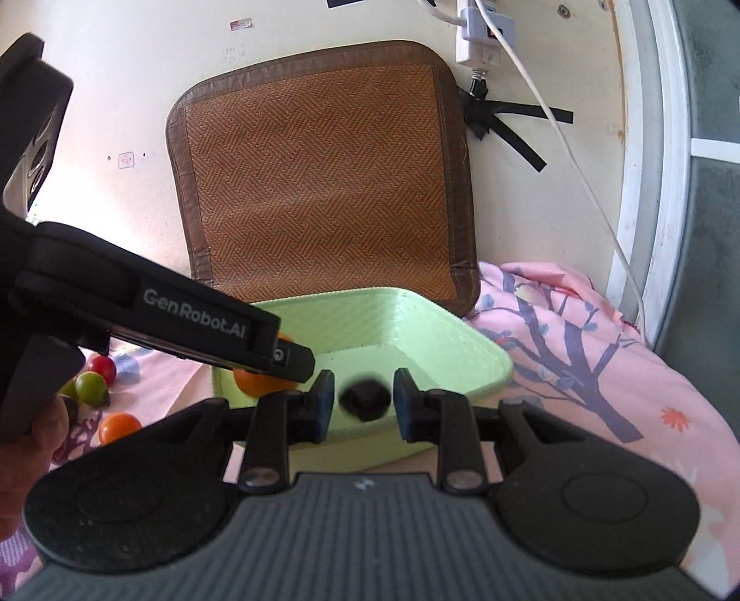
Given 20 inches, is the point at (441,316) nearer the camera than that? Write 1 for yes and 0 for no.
1
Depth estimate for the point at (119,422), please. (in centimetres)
16.8
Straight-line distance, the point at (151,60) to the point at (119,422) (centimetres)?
49.0
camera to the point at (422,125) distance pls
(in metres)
0.366
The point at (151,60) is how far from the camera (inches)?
13.6
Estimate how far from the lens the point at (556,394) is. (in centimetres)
23.6
